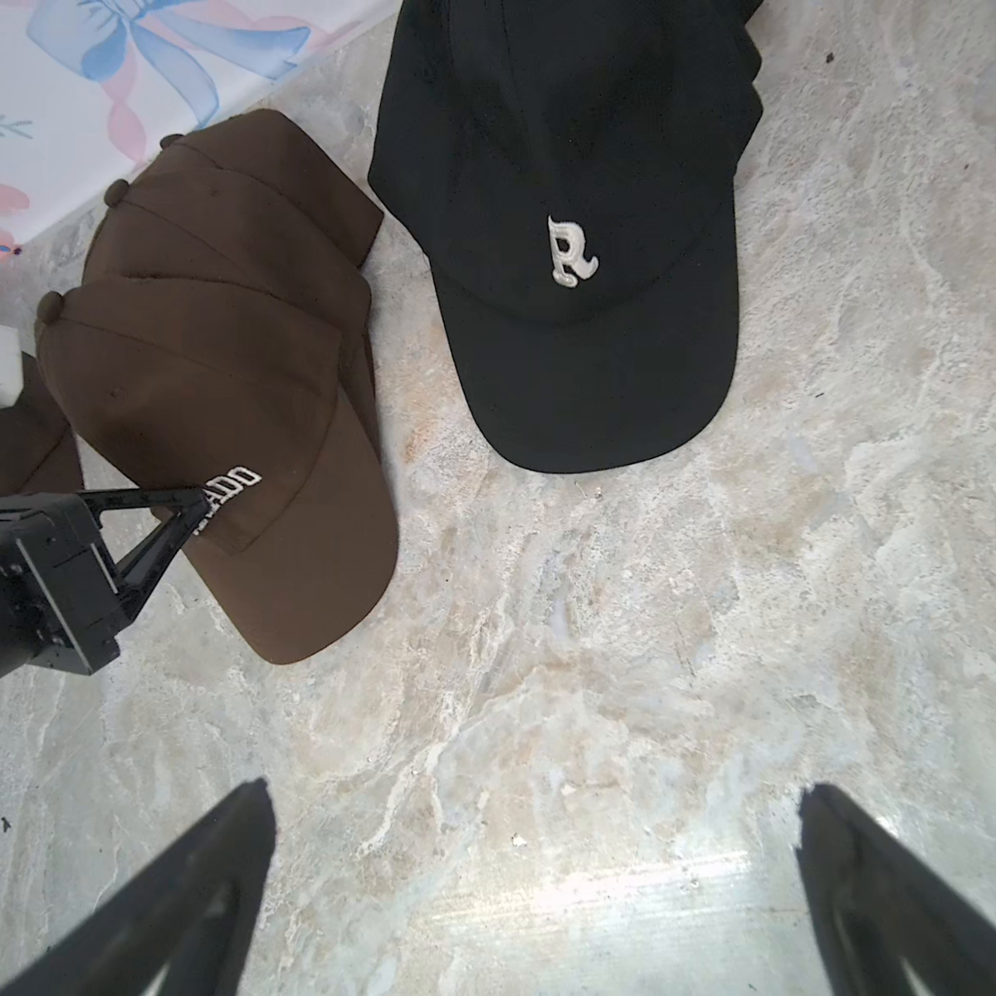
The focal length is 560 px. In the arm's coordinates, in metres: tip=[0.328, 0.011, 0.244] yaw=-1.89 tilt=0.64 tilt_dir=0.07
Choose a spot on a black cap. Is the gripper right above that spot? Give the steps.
Black cap: at (566, 122)
Spot straight below the gripper: (658, 644)
Offset right in the image: about -0.026 m
Offset up in the image: about 0.216 m
Image right, in the arm's axes = (cos(yaw), sin(yaw)) = (cos(-1.89), sin(-1.89)) = (-0.314, -0.949)
Image up, in the arm's axes = (-sin(yaw), cos(yaw)) = (0.949, -0.314)
Move = offset right * image right + offset up * image up = -0.026 * (-0.314, -0.949) + 0.216 * (0.949, -0.314) = (0.213, -0.043) m
New position = tip + move = (0.328, 0.011) + (0.213, -0.043) = (0.541, -0.032) m
Distance to move = sqrt(0.213^2 + (-0.043)^2) = 0.217 m
Lined up (within 0.02 m)? 0.217 >= 0.02, so no
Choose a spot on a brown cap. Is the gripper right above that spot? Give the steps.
Brown cap: at (189, 371)
Spot straight below the gripper: (658, 644)
Offset right in the image: about -0.222 m
Offset up in the image: about 0.131 m
Image right, in the arm's axes = (cos(yaw), sin(yaw)) = (cos(-1.89), sin(-1.89)) = (-0.314, -0.949)
Image up, in the arm's axes = (-sin(yaw), cos(yaw)) = (0.949, -0.314)
Move = offset right * image right + offset up * image up = -0.222 * (-0.314, -0.949) + 0.131 * (0.949, -0.314) = (0.194, 0.170) m
New position = tip + move = (0.328, 0.011) + (0.194, 0.170) = (0.522, 0.181) m
Distance to move = sqrt(0.194^2 + 0.170^2) = 0.258 m
Lined up (within 0.02 m)? 0.258 >= 0.02, so no
